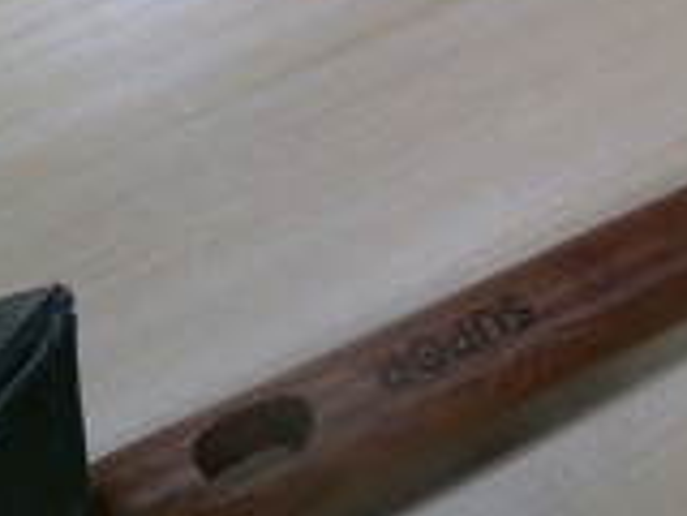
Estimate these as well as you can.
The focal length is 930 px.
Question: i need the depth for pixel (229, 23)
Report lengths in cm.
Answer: Around 16.5 cm.

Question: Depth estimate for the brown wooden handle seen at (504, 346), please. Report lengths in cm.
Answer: Around 11.8 cm.

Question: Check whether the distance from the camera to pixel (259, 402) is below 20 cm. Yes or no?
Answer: Yes.

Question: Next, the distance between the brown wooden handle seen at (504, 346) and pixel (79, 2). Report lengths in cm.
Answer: Around 10.0 cm.

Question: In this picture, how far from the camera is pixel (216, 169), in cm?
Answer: Around 14.9 cm.

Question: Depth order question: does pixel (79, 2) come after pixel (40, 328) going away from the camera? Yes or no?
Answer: Yes.

